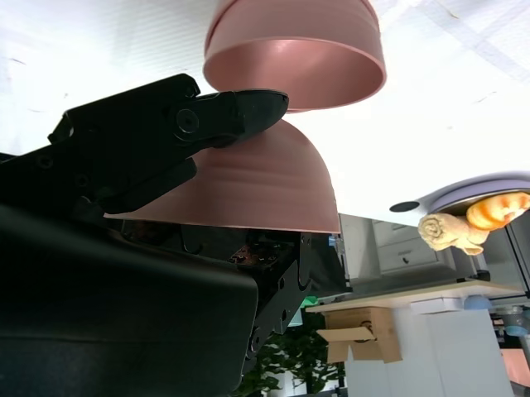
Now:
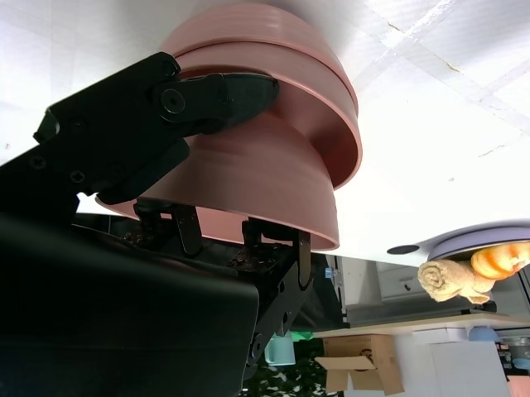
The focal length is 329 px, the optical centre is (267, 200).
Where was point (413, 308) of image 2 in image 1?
[411, 279]
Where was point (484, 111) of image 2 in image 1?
[479, 57]
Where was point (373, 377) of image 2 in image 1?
[372, 347]
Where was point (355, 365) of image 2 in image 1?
[355, 336]
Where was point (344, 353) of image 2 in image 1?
[345, 325]
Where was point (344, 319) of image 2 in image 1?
[347, 284]
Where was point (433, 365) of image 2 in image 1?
[430, 334]
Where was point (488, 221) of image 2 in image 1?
[482, 173]
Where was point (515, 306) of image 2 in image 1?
[508, 276]
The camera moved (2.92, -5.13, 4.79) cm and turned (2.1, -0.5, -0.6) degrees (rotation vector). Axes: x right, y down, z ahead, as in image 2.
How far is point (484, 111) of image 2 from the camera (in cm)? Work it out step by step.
Same point in image 1: (479, 57)
Lens distortion: small
Corrected for the turn = (479, 57) rotated by (-2.1, 0.5, 0.6) degrees = (481, 73)
Shift in y = 73 - 111 = -38 px
Pixels from centre = 73 - 200 = -127 px
Depth = (focal length * move down - pixels from centre * move ahead) / shift = (329 * (-5.13) - (-127) * 4.79) / (-38) = (-1687.77 - (-608.33)) / (-38) = -1079.44 / (-38) = 28.4 cm
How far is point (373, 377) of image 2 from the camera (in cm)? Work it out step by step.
Same point in image 1: (372, 347)
Lens distortion: small
Corrected for the turn = (372, 347) rotated by (-2.1, 0.5, 0.6) degrees = (375, 363)
Shift in y = 363 - 377 = -14 px
Pixels from centre = 363 - 200 = 163 px
Depth = (focal length * move down - pixels from centre * move ahead) / shift = (329 * (-5.13) - 163 * 4.79) / (-14) = (-1687.77 - 780.77) / (-14) = -2468.54 / (-14) = 176.3 cm
